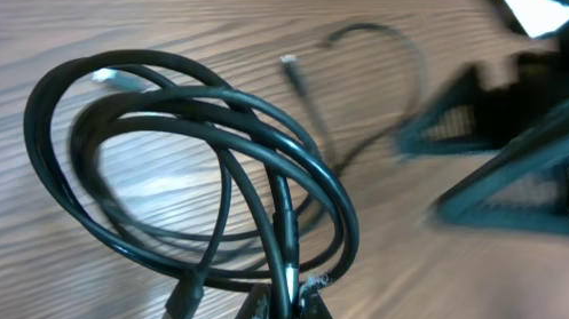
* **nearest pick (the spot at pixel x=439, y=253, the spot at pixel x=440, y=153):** spot at pixel x=440, y=153
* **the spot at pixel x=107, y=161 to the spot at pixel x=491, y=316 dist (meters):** 0.445
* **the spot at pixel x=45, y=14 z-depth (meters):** 0.268
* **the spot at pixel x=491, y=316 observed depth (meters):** 0.426
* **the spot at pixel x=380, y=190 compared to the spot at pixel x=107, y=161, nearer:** spot at pixel x=107, y=161
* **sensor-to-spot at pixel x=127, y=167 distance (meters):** 0.270
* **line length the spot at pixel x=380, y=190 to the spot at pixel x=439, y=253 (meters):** 0.105
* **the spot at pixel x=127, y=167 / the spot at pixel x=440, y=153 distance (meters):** 0.222
